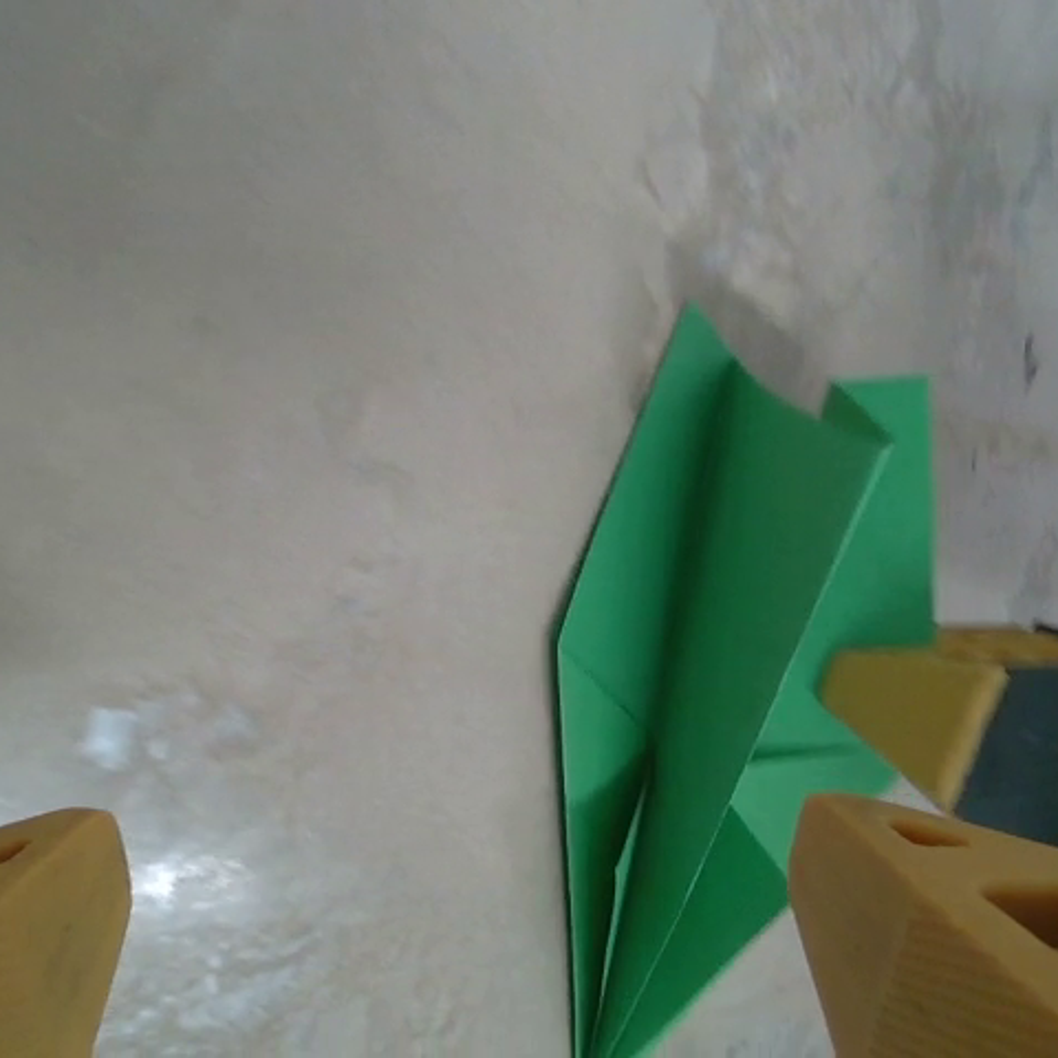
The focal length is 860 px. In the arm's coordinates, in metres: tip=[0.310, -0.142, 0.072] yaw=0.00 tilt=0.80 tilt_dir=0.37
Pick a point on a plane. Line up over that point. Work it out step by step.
Plane: pixel (719, 706)
Going straight down, the gripper lands at: (196, 691)
Error right in the image ≈ 0.111 m
Error up in the image ≈ -0.025 m
Image right, in the arm's axes = (cos(yaw), sin(yaw)) = (cos(0.00), sin(0.00)) = (1.000, 0.000)
Image up, in the arm's axes = (-sin(yaw), cos(yaw)) = (0.000, 1.000)
Move = error right * image right + error up * image up = 0.111 * (1.000, 0.000) + (-0.025) * (0.000, 1.000) = (0.111, -0.025) m
Target = tip + move = (0.310, -0.142) + (0.111, -0.025) = (0.421, -0.167) m
Length of the move = sqrt(0.111^2 + (-0.025)^2) = 0.114 m
Lined up already (within 0.02 m)? 0.114 >= 0.02, so no
